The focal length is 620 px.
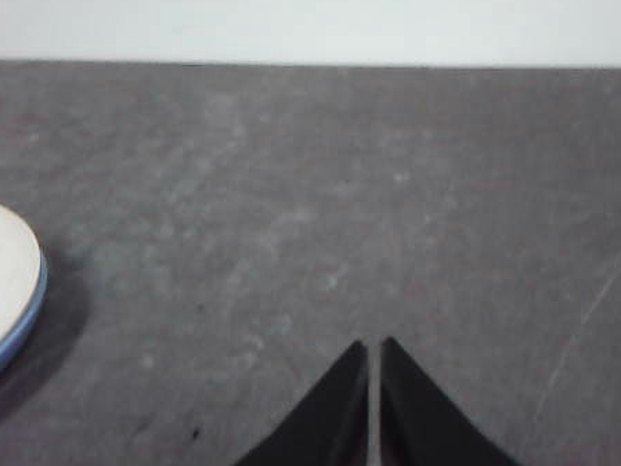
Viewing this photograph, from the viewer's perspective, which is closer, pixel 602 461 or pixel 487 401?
pixel 602 461

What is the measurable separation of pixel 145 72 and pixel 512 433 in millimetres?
592

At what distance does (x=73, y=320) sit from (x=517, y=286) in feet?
0.80

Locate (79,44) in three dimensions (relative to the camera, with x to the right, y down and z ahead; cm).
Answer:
(-26.6, -21.9, 74.9)

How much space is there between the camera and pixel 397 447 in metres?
0.10

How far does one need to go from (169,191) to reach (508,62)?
40.8cm

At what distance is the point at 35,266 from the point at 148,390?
97mm

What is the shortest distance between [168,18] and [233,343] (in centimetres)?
50.6

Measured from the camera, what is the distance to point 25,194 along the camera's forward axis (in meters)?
0.48

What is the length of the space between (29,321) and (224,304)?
0.305ft

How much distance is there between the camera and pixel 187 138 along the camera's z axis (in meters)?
0.55

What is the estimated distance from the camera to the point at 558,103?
1.875 feet

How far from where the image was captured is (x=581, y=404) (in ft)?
0.89

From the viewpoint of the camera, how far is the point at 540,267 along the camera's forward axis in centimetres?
35.8

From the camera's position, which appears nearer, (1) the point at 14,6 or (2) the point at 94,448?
(2) the point at 94,448

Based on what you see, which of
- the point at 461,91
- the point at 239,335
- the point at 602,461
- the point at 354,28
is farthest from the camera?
the point at 354,28

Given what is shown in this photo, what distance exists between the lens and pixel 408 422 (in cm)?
8.9

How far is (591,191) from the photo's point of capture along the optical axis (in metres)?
0.43

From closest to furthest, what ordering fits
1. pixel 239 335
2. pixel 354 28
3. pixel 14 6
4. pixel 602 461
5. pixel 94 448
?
1. pixel 602 461
2. pixel 94 448
3. pixel 239 335
4. pixel 354 28
5. pixel 14 6

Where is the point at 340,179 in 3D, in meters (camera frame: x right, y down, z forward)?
(0.023, -0.041, 0.470)

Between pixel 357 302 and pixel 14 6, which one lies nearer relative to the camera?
pixel 357 302

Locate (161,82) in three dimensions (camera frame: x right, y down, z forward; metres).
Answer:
(-0.160, -0.163, 0.686)

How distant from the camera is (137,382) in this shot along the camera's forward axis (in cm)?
30.6
